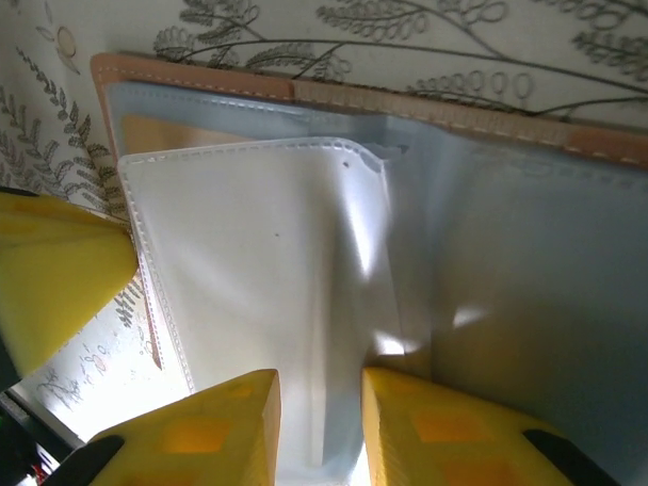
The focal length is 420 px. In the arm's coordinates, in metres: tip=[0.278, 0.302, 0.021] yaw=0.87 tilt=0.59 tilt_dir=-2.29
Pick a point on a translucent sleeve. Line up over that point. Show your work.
Translucent sleeve: pixel (250, 252)
Spot straight below the gripper: (331, 378)
Gap right in the picture: about -0.020 m
Gap up in the picture: about 0.029 m
Picture right, in the arm's axes = (cos(yaw), sin(yaw)) = (cos(0.87), sin(0.87)) = (0.645, 0.764)
Picture up, in the arm's axes = (-sin(yaw), cos(yaw)) = (-0.764, 0.645)
Move = gap right * picture right + gap up * picture up = -0.020 * (0.645, 0.764) + 0.029 * (-0.764, 0.645) = (-0.035, 0.003) m
Goal = tip + move = (0.278, 0.302) + (-0.035, 0.003) = (0.243, 0.305) m
Distance to move = sqrt((-0.035)^2 + 0.003^2) = 0.035 m
Lined up before the move (within 0.02 m)? 0.035 >= 0.02, so no
